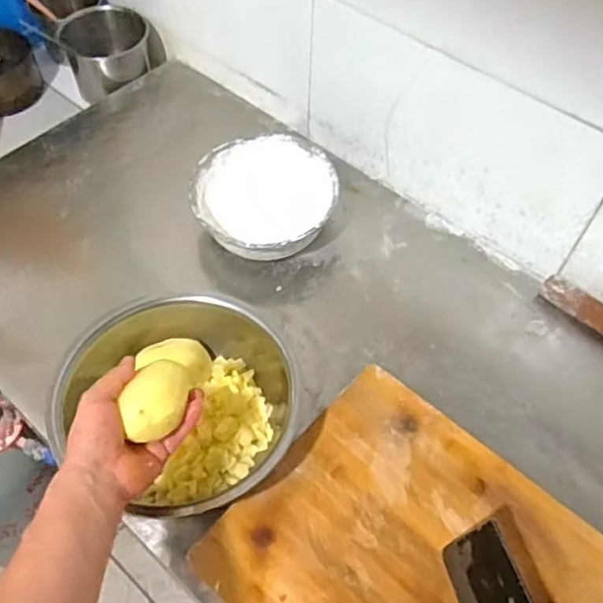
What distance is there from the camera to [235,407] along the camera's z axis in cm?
70.8

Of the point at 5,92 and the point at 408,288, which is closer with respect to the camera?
the point at 408,288

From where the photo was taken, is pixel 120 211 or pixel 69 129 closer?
pixel 120 211

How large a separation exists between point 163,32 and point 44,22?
24.7 cm

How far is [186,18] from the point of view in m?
1.032

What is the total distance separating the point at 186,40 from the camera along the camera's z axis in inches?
41.98

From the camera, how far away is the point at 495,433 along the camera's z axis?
72.2 centimetres

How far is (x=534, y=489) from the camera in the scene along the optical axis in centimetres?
65.4

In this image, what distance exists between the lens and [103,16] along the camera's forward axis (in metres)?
1.064

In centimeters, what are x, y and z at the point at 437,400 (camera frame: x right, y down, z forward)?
(16.9, 12.2, 75.0)

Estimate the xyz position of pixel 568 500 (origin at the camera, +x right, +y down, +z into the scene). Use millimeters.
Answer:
(301, 224, 681)

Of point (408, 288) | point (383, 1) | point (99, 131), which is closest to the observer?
point (383, 1)

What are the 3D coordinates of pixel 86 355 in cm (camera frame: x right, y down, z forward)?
(-23.9, 6.0, 67.2)

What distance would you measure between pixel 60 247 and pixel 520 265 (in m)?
0.649

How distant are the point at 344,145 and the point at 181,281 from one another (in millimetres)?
332

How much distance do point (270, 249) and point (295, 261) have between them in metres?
0.074

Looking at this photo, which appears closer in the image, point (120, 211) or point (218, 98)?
point (120, 211)

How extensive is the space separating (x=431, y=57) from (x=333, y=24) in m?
0.156

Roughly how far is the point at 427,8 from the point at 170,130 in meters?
0.464

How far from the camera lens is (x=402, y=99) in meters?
0.815

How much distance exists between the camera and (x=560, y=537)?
0.630 meters

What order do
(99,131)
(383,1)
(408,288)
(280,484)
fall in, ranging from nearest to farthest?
(280,484), (383,1), (408,288), (99,131)

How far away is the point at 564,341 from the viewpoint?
776 mm
